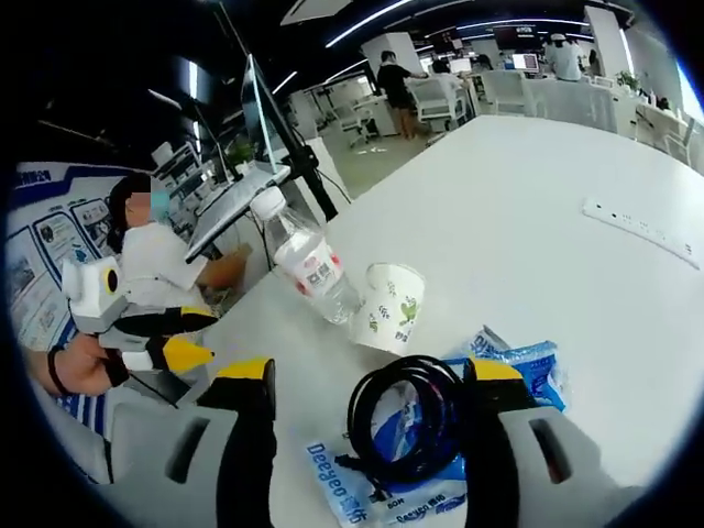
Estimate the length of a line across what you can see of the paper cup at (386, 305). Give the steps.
Actual size ≈ 5.1 cm
Edge pixels: (365, 299), (417, 315)
Size in the image = √((417 − 365)² + (315 − 299)²) = 54 px
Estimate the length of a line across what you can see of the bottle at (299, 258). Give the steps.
Actual size ≈ 5.7 cm
Edge pixels: (278, 272), (326, 242)
Size in the image = √((326 − 278)² + (272 − 242)²) = 57 px
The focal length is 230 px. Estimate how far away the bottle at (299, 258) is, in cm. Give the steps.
Depth = focal length × actual size / size in the image = 230 × 5.7 / 57 = 23.0 cm
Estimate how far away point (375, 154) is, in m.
3.306
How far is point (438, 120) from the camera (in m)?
2.378
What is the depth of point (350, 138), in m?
4.170
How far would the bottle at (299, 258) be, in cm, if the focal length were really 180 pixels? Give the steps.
Depth = focal length × actual size / size in the image = 180 × 5.7 / 57 = 18.0 cm
